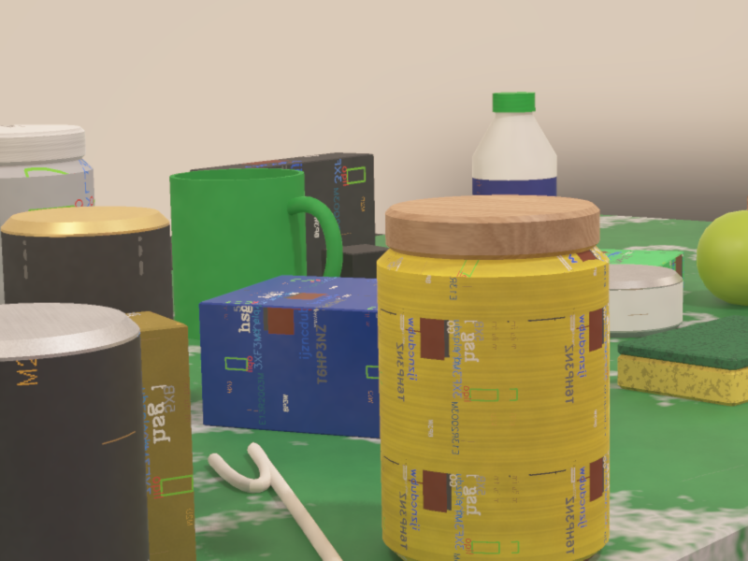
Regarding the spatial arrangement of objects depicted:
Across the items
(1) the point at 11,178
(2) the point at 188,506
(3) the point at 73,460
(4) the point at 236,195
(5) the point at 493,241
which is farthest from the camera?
(4) the point at 236,195

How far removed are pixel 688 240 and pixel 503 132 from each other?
1.240 feet

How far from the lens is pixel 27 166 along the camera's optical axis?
2.638 ft

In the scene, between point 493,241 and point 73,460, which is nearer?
point 73,460

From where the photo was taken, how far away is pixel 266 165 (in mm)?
1257

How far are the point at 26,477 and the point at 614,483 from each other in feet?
1.058

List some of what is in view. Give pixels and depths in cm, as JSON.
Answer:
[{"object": "sponge", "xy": [690, 362], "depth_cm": 89.3}]

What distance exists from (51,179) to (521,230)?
29.0 centimetres

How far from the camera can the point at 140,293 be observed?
67.6 cm

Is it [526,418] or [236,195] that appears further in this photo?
[236,195]

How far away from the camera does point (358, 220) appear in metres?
1.334

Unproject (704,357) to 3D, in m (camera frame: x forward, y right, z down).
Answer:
(0.887, 0.167, 0.039)

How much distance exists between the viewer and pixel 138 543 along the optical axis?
1.700ft

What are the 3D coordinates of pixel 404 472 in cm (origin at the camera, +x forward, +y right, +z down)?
(62.2, 1.1, 6.8)

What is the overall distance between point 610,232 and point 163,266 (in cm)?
95.8

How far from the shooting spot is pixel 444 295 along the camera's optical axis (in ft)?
1.969

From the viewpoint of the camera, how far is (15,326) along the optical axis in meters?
0.508

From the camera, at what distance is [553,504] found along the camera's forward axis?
61.0 centimetres
